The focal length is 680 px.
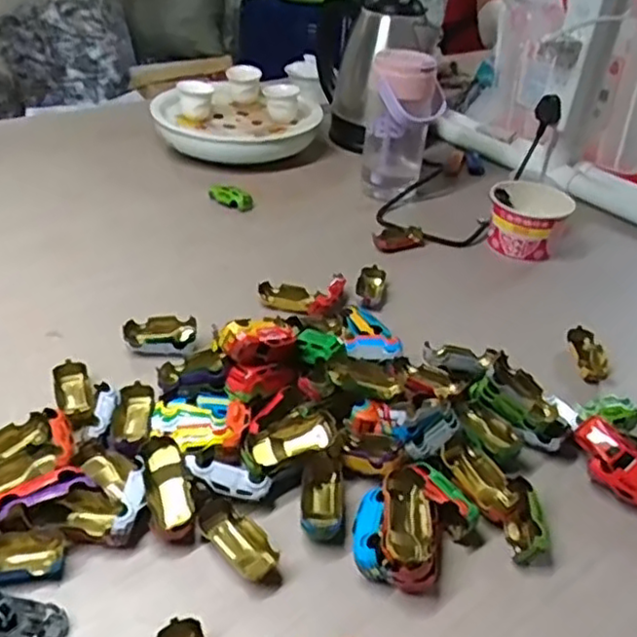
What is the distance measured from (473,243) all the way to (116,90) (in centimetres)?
175.8

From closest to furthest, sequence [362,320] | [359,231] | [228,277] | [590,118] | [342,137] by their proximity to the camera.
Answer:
[362,320]
[228,277]
[359,231]
[590,118]
[342,137]

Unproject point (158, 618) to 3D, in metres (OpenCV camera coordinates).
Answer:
(-0.097, 0.182, 0.414)

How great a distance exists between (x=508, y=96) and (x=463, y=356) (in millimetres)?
620

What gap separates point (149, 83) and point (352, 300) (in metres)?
1.661

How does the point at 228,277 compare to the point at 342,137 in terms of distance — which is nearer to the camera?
the point at 228,277

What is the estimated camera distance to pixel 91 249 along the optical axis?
73.8 cm

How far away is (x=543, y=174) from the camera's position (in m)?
0.943

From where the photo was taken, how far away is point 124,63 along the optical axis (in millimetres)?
2233

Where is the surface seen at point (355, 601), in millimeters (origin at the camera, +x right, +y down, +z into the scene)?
(23, 181, 437)

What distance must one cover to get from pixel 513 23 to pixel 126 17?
65.20 inches

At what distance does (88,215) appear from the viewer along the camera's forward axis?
798mm

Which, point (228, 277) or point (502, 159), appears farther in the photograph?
point (502, 159)

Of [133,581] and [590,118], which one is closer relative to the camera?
[133,581]

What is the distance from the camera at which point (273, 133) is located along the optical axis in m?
0.981

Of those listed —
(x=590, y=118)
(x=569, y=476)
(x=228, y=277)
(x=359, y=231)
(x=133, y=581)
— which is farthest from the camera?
(x=590, y=118)

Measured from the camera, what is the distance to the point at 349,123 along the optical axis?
105.6 centimetres

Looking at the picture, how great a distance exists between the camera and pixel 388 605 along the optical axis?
43.4 centimetres

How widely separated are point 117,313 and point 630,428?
1.556ft

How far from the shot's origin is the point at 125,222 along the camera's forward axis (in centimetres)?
79.3

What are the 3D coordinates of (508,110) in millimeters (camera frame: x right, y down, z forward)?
(296, -324, 1061)

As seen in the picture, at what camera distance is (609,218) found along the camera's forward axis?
0.851 meters

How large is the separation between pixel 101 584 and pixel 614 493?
0.367 m
